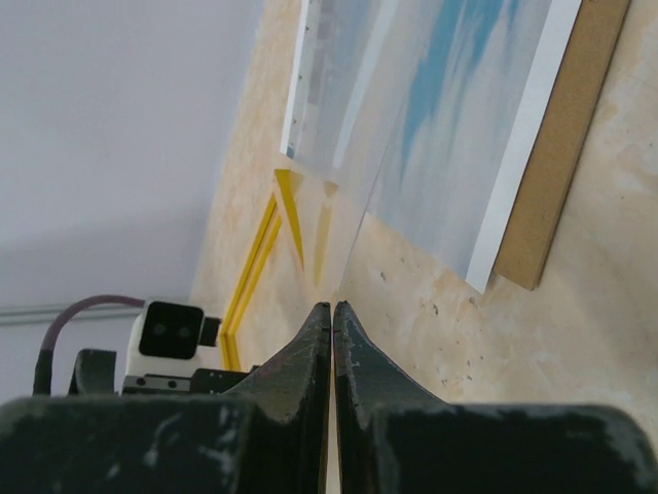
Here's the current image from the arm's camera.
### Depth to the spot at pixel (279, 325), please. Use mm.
485 mm

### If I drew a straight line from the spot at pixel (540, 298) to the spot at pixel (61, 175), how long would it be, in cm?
73.1 cm

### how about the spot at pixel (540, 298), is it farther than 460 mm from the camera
no

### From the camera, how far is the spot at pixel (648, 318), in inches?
5.8 in

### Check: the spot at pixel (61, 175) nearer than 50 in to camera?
yes

